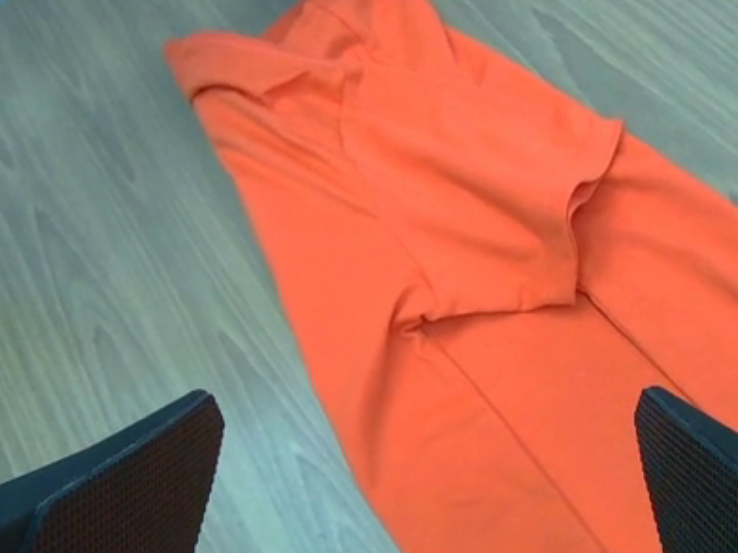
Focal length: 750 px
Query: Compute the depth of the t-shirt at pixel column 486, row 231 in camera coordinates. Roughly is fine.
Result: 42 cm
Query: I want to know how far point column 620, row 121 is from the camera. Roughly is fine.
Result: 42 cm
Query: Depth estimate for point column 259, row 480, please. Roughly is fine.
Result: 42 cm
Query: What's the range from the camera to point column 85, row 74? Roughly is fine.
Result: 61 cm
